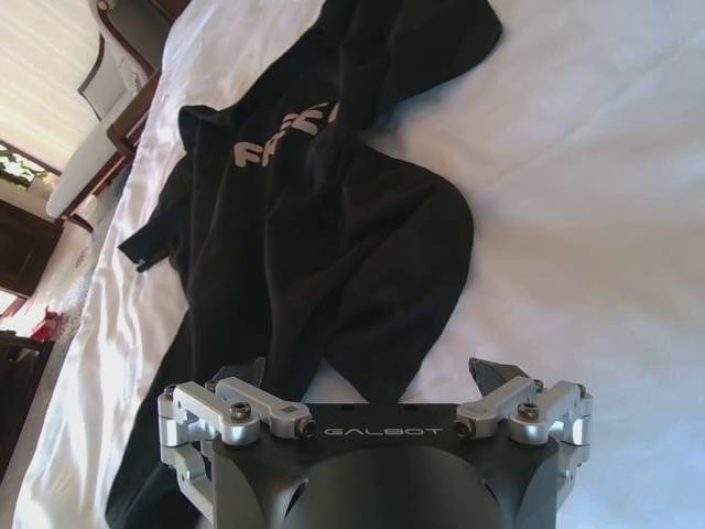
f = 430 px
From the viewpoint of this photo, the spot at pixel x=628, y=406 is 0.2 metres away.
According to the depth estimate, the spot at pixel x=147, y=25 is 2.8 metres from the camera.
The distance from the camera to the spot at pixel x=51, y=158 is 3.9 metres.
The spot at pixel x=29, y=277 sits 4.2 metres from the camera.
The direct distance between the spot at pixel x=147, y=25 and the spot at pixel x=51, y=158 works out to 1.9 metres.
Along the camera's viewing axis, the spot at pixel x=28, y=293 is 4.2 metres out.
